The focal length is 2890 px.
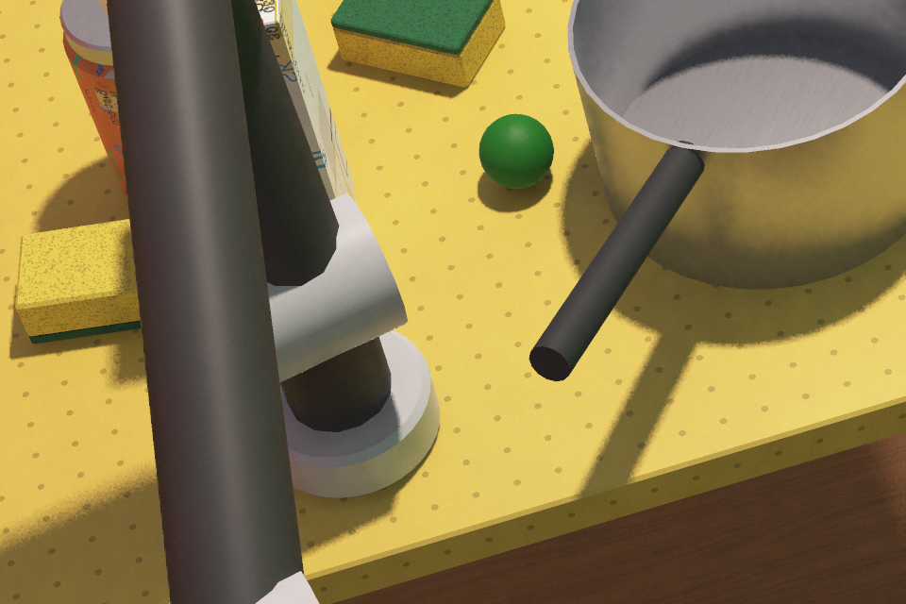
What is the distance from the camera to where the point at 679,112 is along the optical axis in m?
1.672

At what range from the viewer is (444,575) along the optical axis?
2.625 meters

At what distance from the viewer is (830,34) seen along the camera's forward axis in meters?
1.686

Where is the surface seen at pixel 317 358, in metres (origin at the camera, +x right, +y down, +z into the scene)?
(-0.069, 0.028, 1.468)

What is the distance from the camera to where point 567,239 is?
163.1 centimetres

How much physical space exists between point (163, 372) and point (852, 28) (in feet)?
1.959

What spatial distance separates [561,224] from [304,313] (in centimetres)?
24.0

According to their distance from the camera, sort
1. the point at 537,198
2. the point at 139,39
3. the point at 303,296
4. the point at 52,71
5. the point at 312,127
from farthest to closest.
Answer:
the point at 52,71 > the point at 537,198 > the point at 312,127 > the point at 303,296 > the point at 139,39

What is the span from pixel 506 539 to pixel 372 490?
0.076 meters

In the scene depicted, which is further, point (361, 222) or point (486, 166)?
point (486, 166)

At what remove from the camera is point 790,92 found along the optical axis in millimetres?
1666

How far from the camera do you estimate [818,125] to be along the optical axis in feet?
5.400

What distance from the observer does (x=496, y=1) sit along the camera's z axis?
1.728m

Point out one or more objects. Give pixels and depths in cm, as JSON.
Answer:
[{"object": "sponge", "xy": [77, 282], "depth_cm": 163.2}]

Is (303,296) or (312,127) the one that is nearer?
(303,296)

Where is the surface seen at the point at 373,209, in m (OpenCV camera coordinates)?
(-0.046, -0.054, 1.673)

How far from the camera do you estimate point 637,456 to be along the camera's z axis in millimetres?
1525

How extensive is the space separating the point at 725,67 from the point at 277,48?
1.013ft
